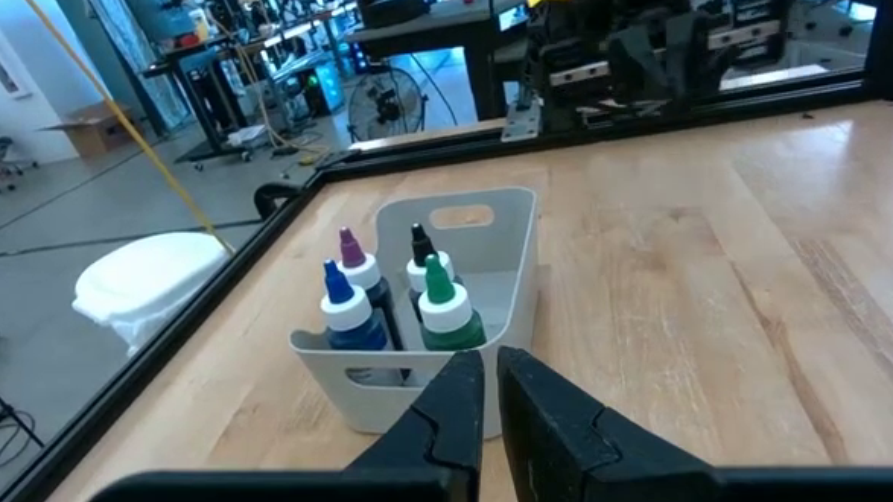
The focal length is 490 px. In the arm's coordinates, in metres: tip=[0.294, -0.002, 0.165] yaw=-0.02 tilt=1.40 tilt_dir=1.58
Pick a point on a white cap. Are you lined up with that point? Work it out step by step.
White cap: at (446, 315)
Where the gripper would land if lowered straight down: below the image
Gap right in the image ≈ -0.021 m
Gap up in the image ≈ 0.132 m
Image right, in the arm's axes = (cos(yaw), sin(yaw)) = (cos(-0.02), sin(-0.02)) = (1.000, -0.020)
Image up, in the arm's axes = (-sin(yaw), cos(yaw)) = (0.020, 1.000)
Move = gap right · image right + gap up · image up = -0.021 · (1.000, -0.020) + 0.132 · (0.020, 1.000) = (-0.018, 0.132) m
Goal = tip + move = (0.294, -0.002) + (-0.018, 0.132) = (0.276, 0.130) m
Distance to move = √((-0.018)² + 0.132²) = 0.133 m
Lined up (within 0.02 m)? 0.133 ≥ 0.02, so no
